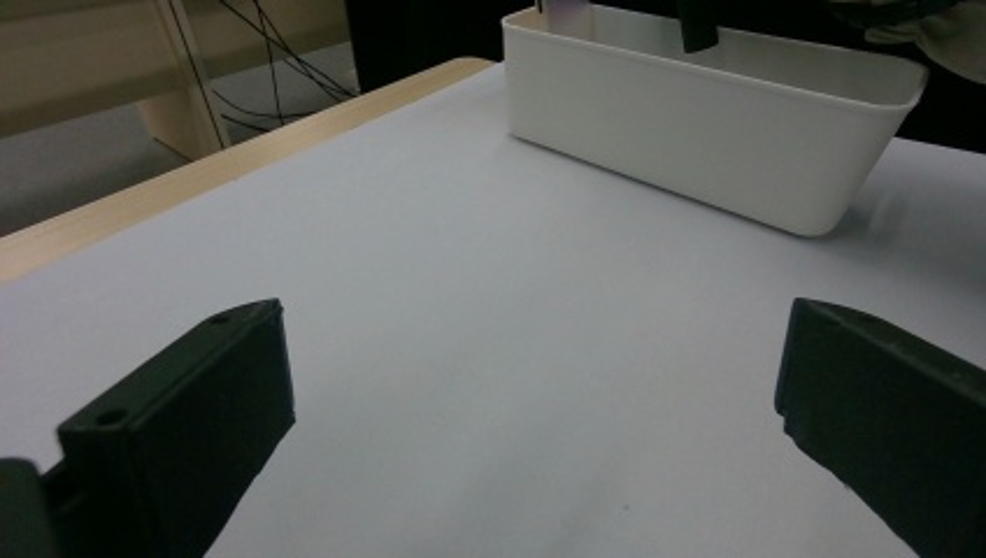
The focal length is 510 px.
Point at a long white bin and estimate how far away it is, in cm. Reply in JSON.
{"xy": [752, 124], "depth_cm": 31.0}
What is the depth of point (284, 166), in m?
0.414
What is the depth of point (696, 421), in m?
0.234
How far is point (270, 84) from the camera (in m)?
2.030
